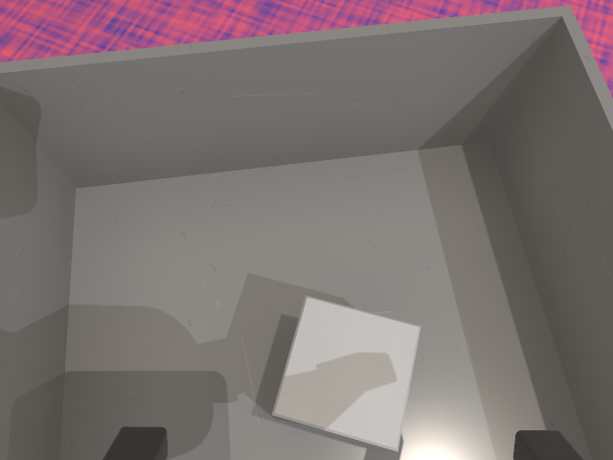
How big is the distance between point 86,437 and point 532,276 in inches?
7.01

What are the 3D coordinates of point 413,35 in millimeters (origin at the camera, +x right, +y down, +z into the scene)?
(34, -62, 162)

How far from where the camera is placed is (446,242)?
20.9 centimetres

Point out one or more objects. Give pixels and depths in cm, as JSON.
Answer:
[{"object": "bin", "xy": [293, 197], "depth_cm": 21.8}, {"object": "cube", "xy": [348, 375], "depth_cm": 15.2}]

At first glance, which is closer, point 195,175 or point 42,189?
point 42,189

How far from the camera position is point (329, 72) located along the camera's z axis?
173 millimetres

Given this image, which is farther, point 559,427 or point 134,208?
point 134,208

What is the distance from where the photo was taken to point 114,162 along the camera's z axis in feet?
0.674

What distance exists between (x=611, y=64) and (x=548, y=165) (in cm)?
11.0

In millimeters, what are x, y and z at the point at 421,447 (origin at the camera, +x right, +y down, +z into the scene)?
(40, 76, 178)

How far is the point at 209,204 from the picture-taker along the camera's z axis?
21.6cm

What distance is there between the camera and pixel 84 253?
208 mm

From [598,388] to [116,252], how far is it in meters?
0.183

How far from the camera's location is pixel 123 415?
0.599 ft

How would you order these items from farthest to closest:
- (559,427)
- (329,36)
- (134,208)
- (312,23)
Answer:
1. (312,23)
2. (134,208)
3. (559,427)
4. (329,36)

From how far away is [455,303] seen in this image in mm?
199

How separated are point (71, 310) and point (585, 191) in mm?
189

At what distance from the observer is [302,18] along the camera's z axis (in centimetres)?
26.3
